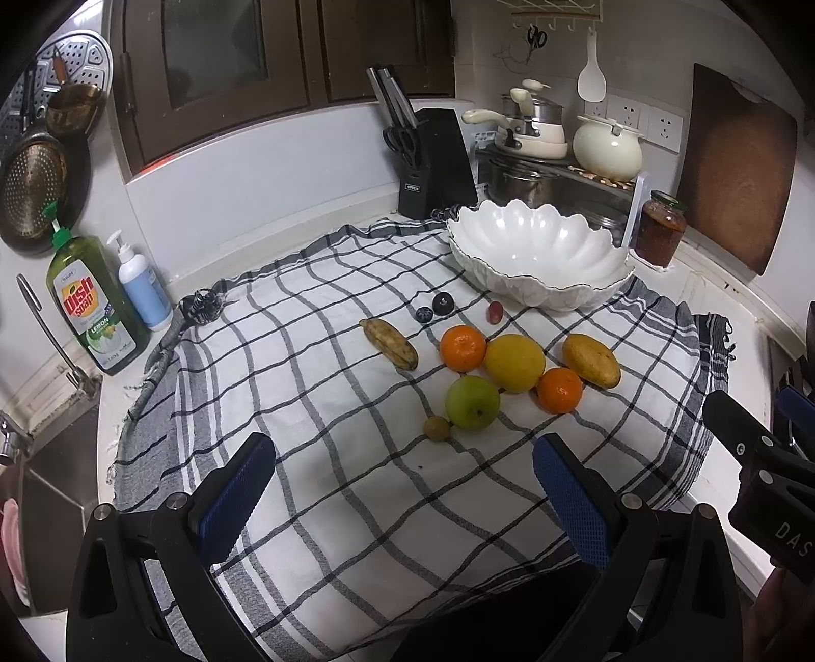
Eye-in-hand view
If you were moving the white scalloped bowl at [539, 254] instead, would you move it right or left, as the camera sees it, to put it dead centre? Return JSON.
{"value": "left"}
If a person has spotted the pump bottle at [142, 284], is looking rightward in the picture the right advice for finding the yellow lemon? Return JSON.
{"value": "yes"}
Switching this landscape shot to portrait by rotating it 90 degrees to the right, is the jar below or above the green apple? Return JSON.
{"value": "below"}
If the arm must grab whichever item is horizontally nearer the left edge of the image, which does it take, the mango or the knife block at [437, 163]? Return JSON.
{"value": "the knife block"}
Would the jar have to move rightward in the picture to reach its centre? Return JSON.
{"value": "no"}
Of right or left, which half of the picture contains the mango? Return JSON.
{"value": "right"}
